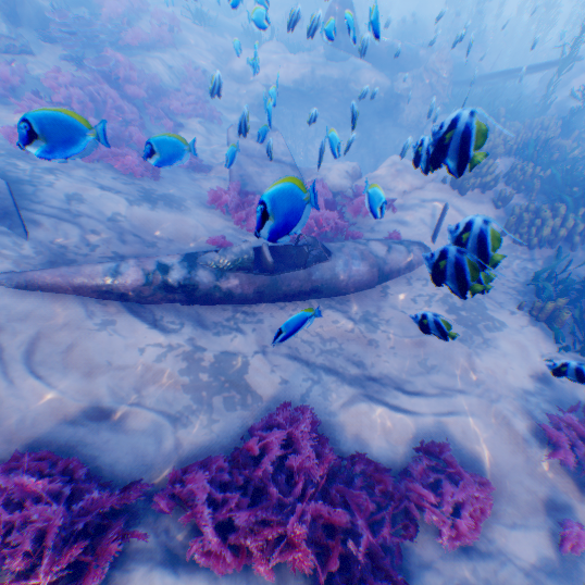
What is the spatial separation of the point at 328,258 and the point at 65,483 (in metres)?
5.30

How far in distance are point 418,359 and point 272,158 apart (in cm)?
736

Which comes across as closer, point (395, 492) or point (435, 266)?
point (435, 266)

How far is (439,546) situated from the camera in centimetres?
433

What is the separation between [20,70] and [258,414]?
12.7 m

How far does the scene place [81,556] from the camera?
10.6ft

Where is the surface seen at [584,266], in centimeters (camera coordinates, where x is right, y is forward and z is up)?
(701, 834, 61)

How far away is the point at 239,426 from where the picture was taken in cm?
477

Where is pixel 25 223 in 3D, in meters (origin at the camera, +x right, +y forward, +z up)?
(-4.55, 5.95, 1.17)

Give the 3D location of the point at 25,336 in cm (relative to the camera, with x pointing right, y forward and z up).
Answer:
(-349, 455, -58)

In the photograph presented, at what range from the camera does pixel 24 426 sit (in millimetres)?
3958

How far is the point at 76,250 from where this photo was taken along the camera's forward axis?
5.95 meters

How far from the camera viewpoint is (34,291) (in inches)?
199

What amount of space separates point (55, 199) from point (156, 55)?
12007mm

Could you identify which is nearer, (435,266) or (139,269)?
(435,266)

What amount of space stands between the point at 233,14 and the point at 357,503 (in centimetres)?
3453

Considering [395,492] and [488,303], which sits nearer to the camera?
[395,492]

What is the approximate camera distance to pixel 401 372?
6164mm

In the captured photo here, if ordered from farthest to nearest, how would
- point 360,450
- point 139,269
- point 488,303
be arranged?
point 488,303 > point 139,269 > point 360,450

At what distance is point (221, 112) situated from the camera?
1664cm

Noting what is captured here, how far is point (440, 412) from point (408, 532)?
6.37ft

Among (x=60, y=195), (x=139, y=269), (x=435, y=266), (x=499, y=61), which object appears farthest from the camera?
(x=499, y=61)

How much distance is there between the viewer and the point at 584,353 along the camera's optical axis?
22.0 feet
